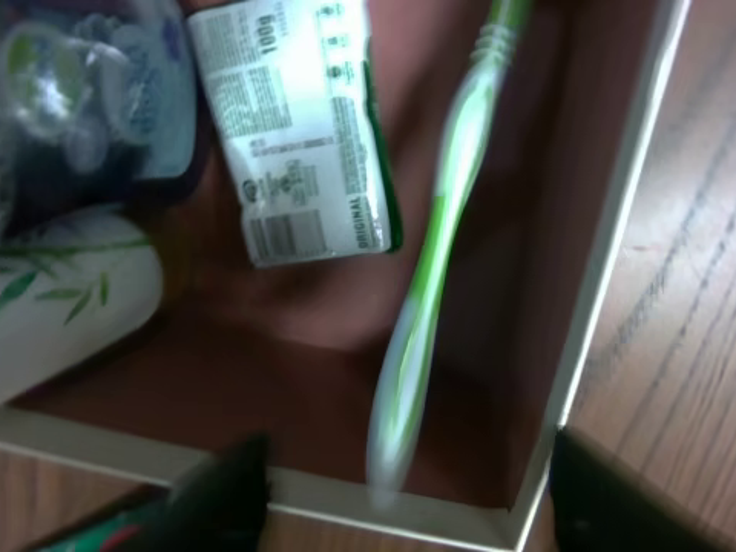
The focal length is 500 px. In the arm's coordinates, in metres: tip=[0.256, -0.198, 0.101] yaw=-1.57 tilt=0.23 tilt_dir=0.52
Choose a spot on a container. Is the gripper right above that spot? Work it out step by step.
Container: pixel (259, 359)
Where the gripper would land: (427, 290)
Offset right in the picture ≈ -0.066 m
Offset up in the picture ≈ -0.027 m
Picture right, in the arm's axes = (cos(yaw), sin(yaw)) = (cos(-1.57), sin(-1.57)) = (0.001, -1.000)
Picture up, in the arm's axes = (-sin(yaw), cos(yaw)) = (1.000, 0.001)
Move = offset right × picture right + offset up × picture up = -0.066 × (0.001, -1.000) + (-0.027) × (1.000, 0.001) = (-0.027, 0.066) m
Target = tip + move = (0.256, -0.198) + (-0.027, 0.066) = (0.229, -0.132) m
Length of the move = √((-0.027)² + 0.066²) = 0.071 m
Lined up (within 0.02 m)? 0.071 ≥ 0.02, so no
